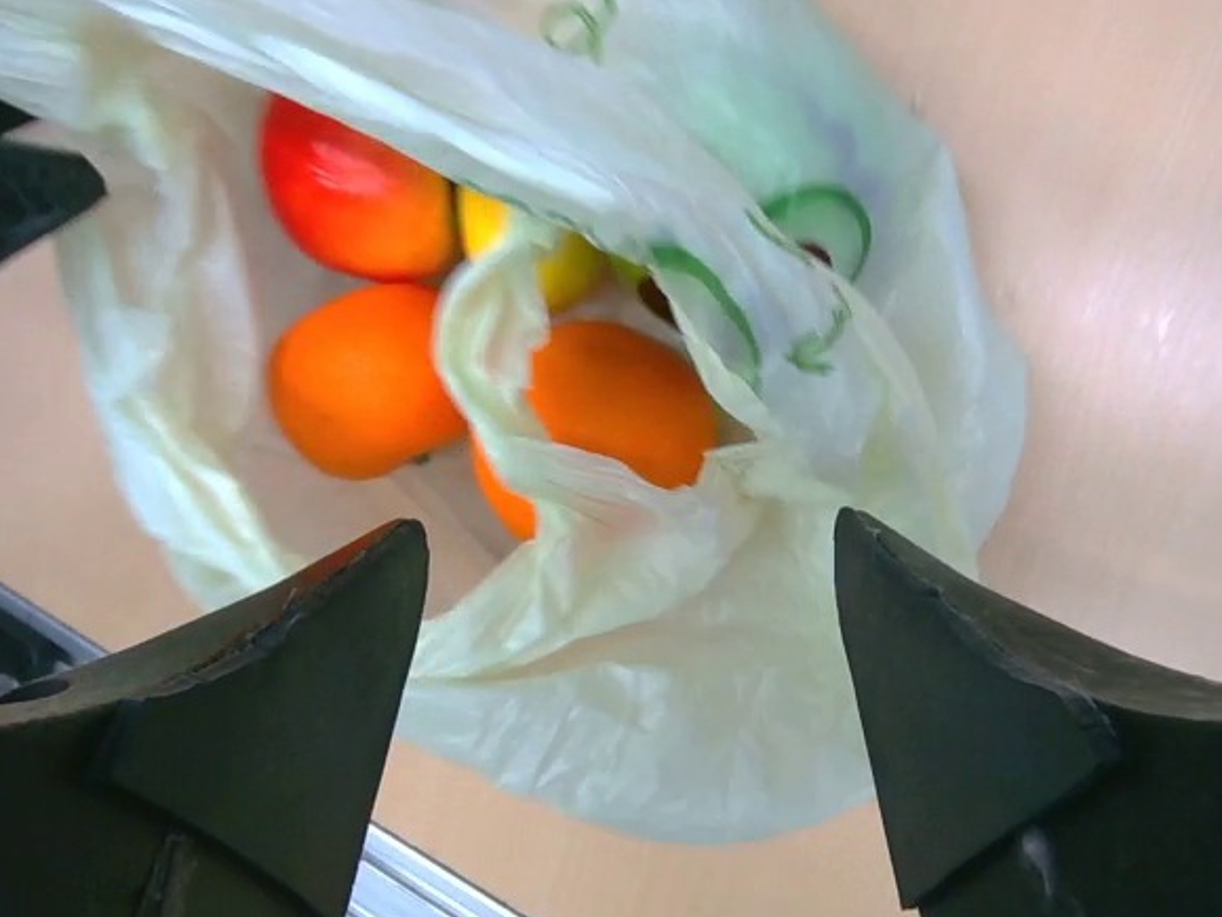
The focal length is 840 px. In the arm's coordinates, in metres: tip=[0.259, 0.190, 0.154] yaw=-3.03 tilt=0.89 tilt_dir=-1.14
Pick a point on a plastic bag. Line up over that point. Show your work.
Plastic bag: pixel (607, 692)
Spot straight below the gripper: (742, 486)
Error right in the picture ≈ -0.035 m
Error up in the picture ≈ -0.055 m
Picture right, in the arm's axes = (cos(yaw), sin(yaw)) = (cos(-3.03), sin(-3.03)) = (-0.994, -0.111)
Picture up, in the arm's axes = (-sin(yaw), cos(yaw)) = (0.111, -0.994)
Move = error right · picture right + error up · picture up = -0.035 · (-0.994, -0.111) + (-0.055) · (0.111, -0.994) = (0.029, 0.059) m
New position = tip + move = (0.259, 0.190) + (0.029, 0.059) = (0.288, 0.249) m
Distance to move = √(0.029² + 0.059²) = 0.066 m
Lined up before the move (within 0.02 m)? 0.066 ≥ 0.02, so no
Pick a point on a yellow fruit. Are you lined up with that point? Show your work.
Yellow fruit: pixel (572, 270)
Spot straight below the gripper: (742, 486)
Error right in the picture ≈ -0.064 m
Error up in the picture ≈ 0.064 m
Picture right, in the arm's axes = (cos(yaw), sin(yaw)) = (cos(-3.03), sin(-3.03)) = (-0.994, -0.111)
Picture up, in the arm's axes = (-sin(yaw), cos(yaw)) = (0.111, -0.994)
Move = error right · picture right + error up · picture up = -0.064 · (-0.994, -0.111) + 0.064 · (0.111, -0.994) = (0.071, -0.057) m
New position = tip + move = (0.259, 0.190) + (0.071, -0.057) = (0.330, 0.133) m
Distance to move = √(0.071² + (-0.057)²) = 0.091 m
Lined up (within 0.02 m)? 0.091 ≥ 0.02, so no
